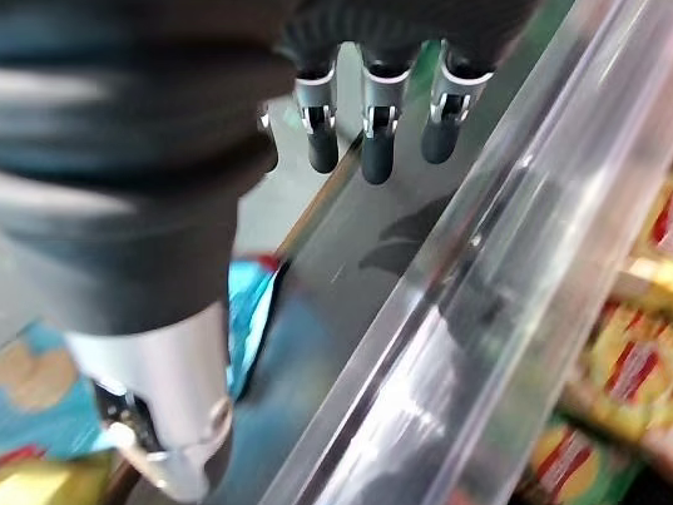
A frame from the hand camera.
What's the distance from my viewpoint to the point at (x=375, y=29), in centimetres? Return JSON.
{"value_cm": 7.8}
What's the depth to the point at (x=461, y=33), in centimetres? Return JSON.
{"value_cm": 8.7}
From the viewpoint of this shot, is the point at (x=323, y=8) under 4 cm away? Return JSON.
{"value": false}
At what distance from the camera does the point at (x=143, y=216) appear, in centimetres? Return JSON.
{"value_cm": 4.9}
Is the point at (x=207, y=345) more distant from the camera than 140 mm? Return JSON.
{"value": false}
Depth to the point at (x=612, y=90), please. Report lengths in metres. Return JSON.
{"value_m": 0.139}
